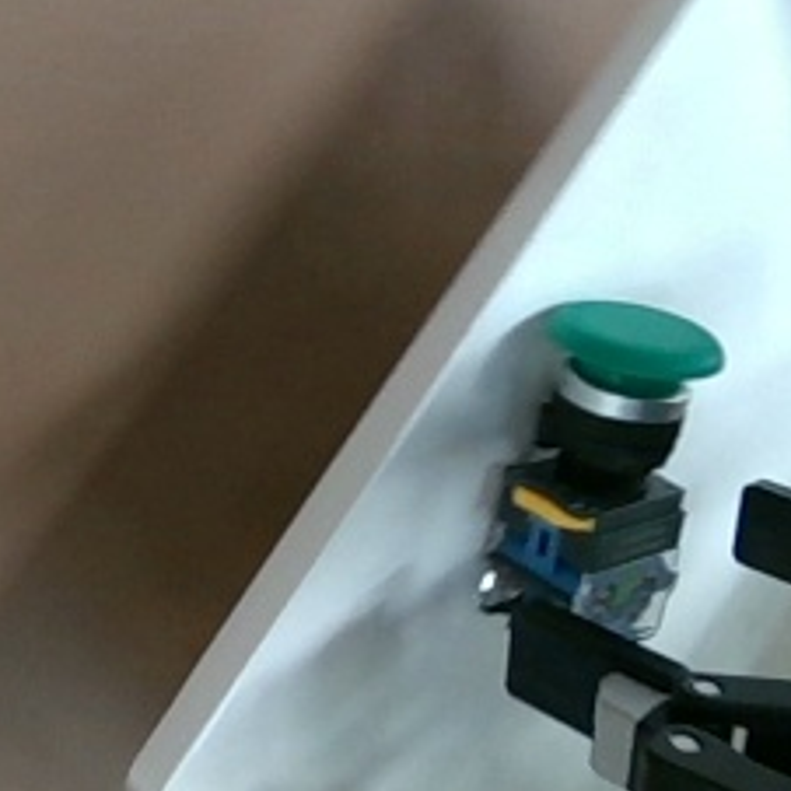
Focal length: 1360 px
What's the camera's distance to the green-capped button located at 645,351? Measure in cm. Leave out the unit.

28.4

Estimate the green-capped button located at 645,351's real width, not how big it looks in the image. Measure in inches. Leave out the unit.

1.3

